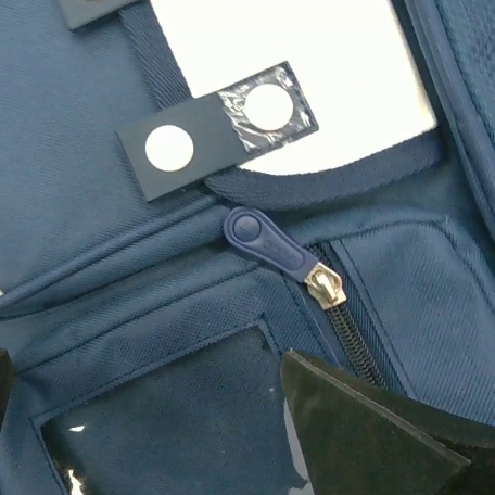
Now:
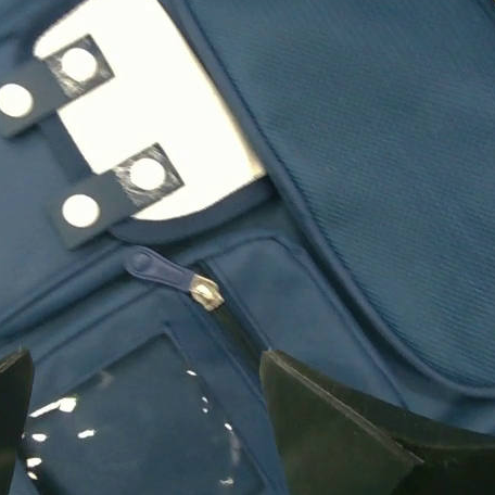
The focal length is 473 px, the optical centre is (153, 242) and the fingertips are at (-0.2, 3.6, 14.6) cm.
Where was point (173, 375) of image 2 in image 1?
[260, 381]
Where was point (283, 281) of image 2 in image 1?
[437, 286]
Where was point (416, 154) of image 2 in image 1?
out of view
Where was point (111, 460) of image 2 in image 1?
[166, 471]
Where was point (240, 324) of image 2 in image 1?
[363, 332]
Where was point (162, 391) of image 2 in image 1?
[243, 399]
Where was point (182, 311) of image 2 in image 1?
[287, 303]
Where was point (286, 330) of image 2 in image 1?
[424, 350]
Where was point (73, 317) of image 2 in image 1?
[140, 289]
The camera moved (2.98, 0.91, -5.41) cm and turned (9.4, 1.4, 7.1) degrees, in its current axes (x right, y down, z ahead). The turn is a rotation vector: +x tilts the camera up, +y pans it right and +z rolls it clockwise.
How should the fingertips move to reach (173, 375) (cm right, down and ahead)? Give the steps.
In image 1: (260, 381)
Lens distortion: small
Without the rotation = (260, 381) rotated by (-9.4, -1.4, -7.1) degrees = (276, 454)
Disparity in x = 276 - 173 = 103 px
Pixels from centre = 276 - 153 = 123 px
Depth = (focal length · move right - pixels from centre · move ahead) / disparity = (473 · 2.98 - 123 · (-5.41)) / 103 = (1409.54 - (-665.43)) / 103 = 2074.97 / 103 = 20.1 cm
Right of the camera = (x - centre x) · depth / focal length = (173 - 153) · 20.1 / 473 = 0.8 cm
Down from the camera = (y - centre y) · depth / focal length = (375 - 242) · 20.1 / 473 = 5.7 cm
From the fingertips = (right, down, depth) - fingertips = (0.8, 5.7, 20.1) - (-0.2, 3.6, 14.6) = (1.0, 2.1, 5.5) cm
Between the fingers? no
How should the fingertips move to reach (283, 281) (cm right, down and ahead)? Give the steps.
In image 1: (437, 286)
Lens distortion: small
Without the rotation = (437, 286) rotated by (-9.4, -1.4, -7.1) degrees = (436, 329)
Disparity in x = 436 - 283 = 153 px
Pixels from centre = 436 - 153 = 283 px
Depth = (focal length · move right - pixels from centre · move ahead) / disparity = (473 · 2.98 - 283 · (-5.41)) / 153 = (1409.54 - (-1531.03)) / 153 = 2940.57 / 153 = 19.2 cm
Right of the camera = (x - centre x) · depth / focal length = (283 - 153) · 19.2 / 473 = 5.3 cm
Down from the camera = (y - centre y) · depth / focal length = (281 - 242) · 19.2 / 473 = 1.6 cm
From the fingertips = (right, down, depth) - fingertips = (5.3, 1.6, 19.2) - (-0.2, 3.6, 14.6) = (5.5, -2.0, 4.6) cm
Between the fingers? no
